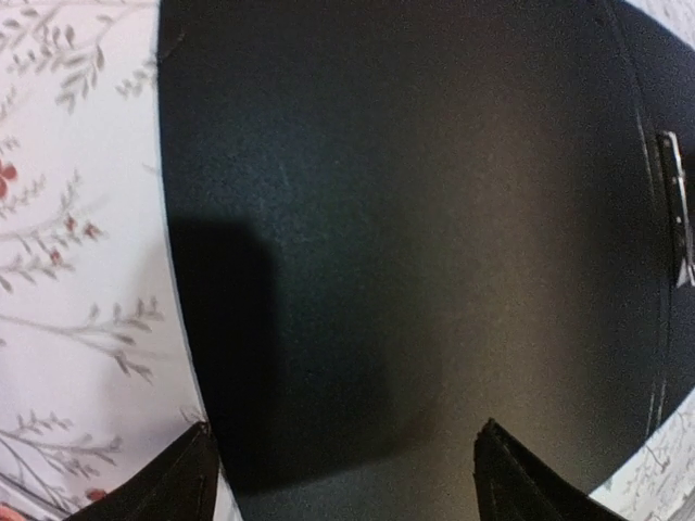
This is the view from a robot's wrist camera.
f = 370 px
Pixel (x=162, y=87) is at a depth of 9.0 cm.
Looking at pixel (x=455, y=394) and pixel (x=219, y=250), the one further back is pixel (x=455, y=394).
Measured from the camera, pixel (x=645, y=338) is 16.0 cm away.
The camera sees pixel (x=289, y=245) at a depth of 10.1 cm.
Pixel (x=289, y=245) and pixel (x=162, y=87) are 6.0 cm apart.
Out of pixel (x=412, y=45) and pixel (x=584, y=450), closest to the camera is pixel (x=412, y=45).
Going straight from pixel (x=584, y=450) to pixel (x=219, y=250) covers 19.5 cm.
